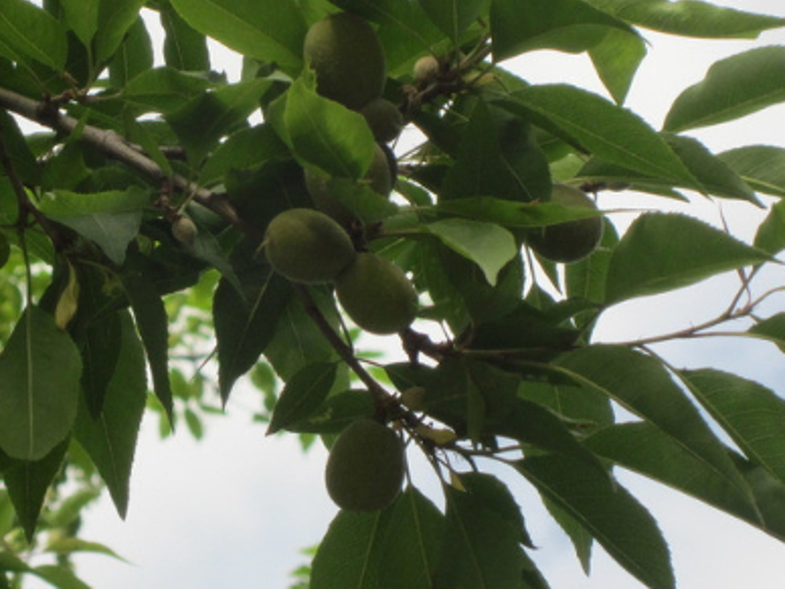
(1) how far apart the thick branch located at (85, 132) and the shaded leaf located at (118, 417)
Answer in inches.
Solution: 5.0 inches
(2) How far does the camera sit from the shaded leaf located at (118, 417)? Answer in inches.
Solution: 29.9 inches
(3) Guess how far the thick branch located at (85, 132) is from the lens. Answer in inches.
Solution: 27.7 inches
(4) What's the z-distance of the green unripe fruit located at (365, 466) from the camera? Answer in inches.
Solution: 25.9 inches
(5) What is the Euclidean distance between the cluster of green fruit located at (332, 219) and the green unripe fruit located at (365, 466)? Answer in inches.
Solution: 3.5 inches
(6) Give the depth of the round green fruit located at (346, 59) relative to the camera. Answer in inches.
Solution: 26.0 inches
